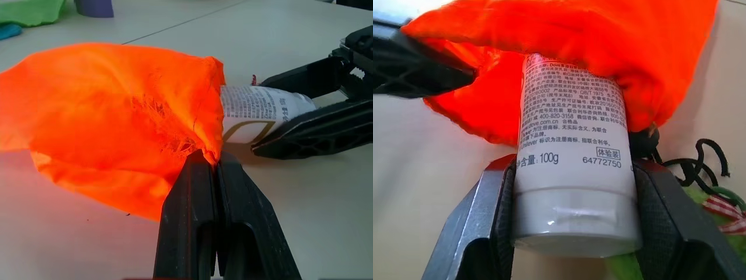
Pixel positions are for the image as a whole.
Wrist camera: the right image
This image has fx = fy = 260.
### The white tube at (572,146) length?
6.3 cm

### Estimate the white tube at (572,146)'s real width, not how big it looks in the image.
3.6 cm

